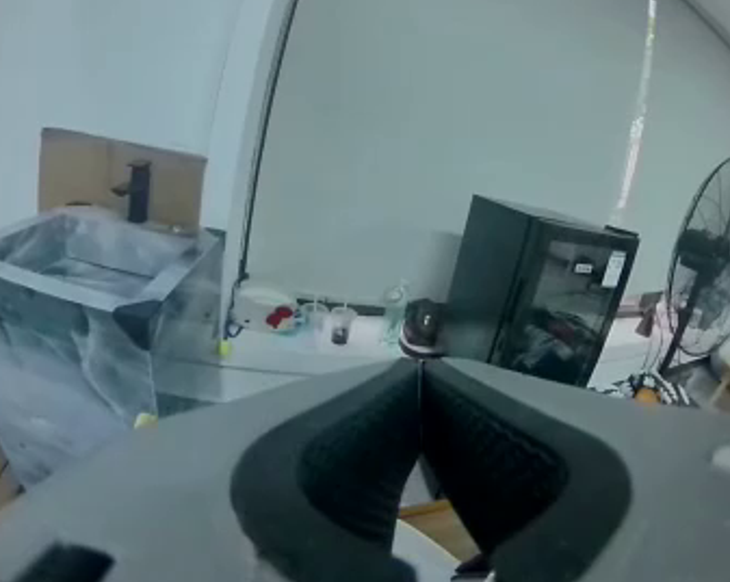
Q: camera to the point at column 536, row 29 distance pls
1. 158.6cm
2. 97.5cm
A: 2
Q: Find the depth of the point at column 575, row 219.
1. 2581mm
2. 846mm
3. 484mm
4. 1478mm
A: 2
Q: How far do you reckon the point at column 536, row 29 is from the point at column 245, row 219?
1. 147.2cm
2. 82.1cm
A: 1
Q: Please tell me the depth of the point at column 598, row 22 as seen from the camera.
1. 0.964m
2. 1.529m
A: 1
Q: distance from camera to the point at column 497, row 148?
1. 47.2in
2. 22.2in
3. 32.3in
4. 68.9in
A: 1
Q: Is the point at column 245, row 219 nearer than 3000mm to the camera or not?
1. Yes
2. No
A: 1
